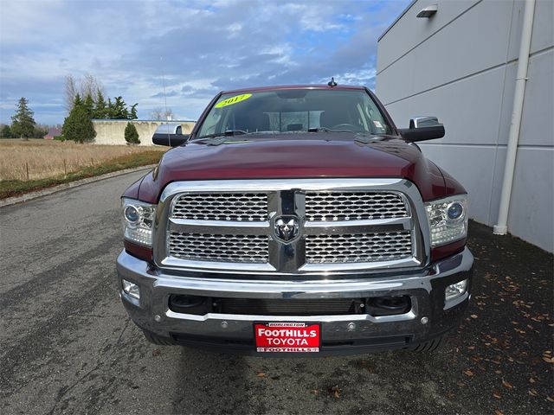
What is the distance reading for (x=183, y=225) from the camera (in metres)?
1.86

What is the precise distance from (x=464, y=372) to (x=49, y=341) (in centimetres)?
295

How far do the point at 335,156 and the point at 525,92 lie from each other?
15.0 feet

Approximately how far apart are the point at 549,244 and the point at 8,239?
747 cm

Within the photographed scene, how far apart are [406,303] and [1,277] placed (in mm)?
4320

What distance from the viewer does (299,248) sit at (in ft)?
5.97

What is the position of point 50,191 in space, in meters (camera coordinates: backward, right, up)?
(-9.76, -6.03, 0.43)

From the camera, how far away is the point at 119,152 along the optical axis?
86.3 ft

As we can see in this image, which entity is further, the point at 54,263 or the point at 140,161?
the point at 140,161

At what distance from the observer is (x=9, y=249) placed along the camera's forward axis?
502cm

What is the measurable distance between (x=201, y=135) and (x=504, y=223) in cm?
460

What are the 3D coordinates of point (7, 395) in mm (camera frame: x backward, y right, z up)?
(-2191, -1613, -1126)

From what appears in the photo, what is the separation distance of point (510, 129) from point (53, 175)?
13.4 meters

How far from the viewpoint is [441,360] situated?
8.14 feet

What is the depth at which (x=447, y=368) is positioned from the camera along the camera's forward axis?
7.87ft

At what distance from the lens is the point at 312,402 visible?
2.11 meters

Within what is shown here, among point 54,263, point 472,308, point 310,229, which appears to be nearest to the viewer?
point 310,229

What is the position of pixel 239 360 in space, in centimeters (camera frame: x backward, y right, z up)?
(-249, -26, -104)

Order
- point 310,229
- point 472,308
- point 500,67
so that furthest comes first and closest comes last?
point 500,67
point 472,308
point 310,229

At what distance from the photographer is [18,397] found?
217cm

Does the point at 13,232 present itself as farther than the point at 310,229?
Yes

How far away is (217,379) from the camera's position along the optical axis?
2307 mm

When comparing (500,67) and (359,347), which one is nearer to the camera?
(359,347)
